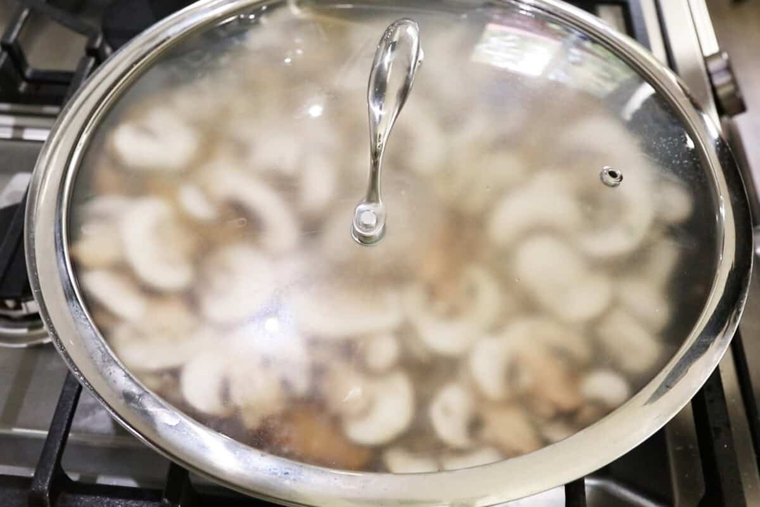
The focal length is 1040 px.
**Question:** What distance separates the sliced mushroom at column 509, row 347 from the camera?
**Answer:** 42.3 cm

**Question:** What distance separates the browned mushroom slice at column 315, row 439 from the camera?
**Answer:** 40.0 cm

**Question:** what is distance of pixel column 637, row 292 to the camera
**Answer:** 43.9 cm

